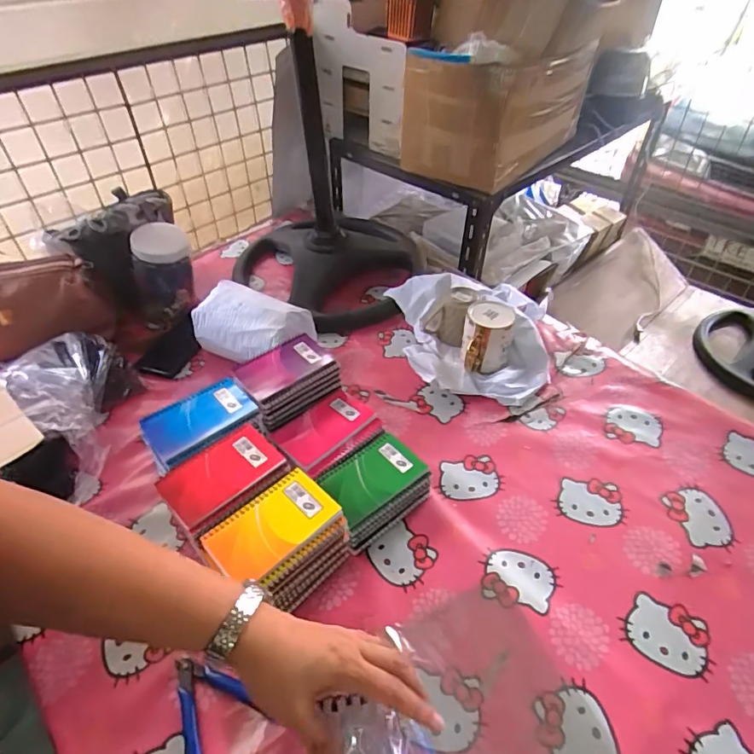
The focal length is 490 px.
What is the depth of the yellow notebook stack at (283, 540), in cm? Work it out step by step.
Edges: (225, 575), (318, 485)
Actual size: about 14.9 cm
Size in pixels = sqrt((318 - 225)^2 + (575 - 485)^2) = 129 px
Distance from the camera = focal length * actual size / size in pixels = 490 * 14.9 / 129 = 56.6 cm
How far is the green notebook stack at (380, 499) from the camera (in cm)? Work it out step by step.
Edges: (347, 524), (428, 467)
Actual size: about 13.0 cm
Size in pixels = sqrt((428 - 347)^2 + (524 - 467)^2) = 99 px
Distance from the camera = focal length * actual size / size in pixels = 490 * 13.0 / 99 = 64.3 cm
